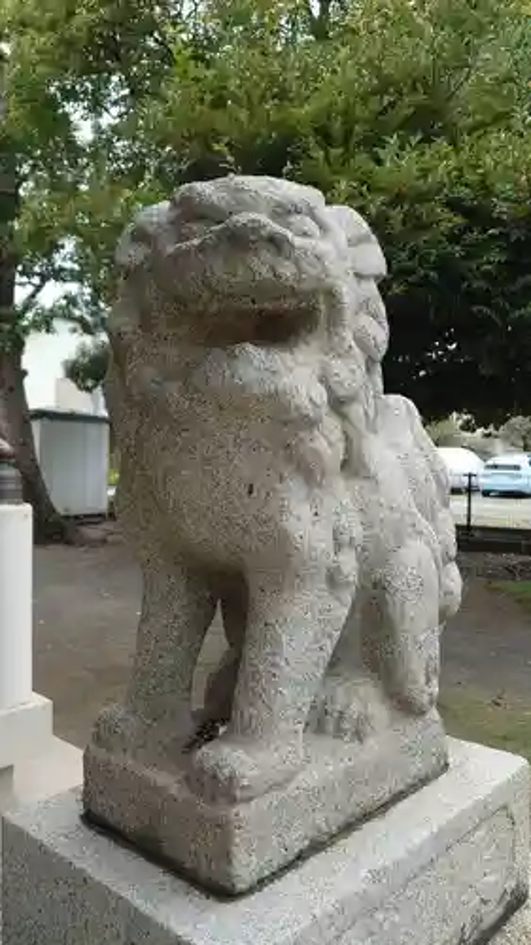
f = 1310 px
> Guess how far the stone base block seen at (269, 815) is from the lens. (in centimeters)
153.4 centimeters
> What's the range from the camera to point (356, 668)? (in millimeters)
1750 millimeters
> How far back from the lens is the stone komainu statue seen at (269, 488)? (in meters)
1.545 meters
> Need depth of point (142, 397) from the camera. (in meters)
1.589 meters
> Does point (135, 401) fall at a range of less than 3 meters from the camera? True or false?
true
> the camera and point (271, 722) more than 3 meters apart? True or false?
false
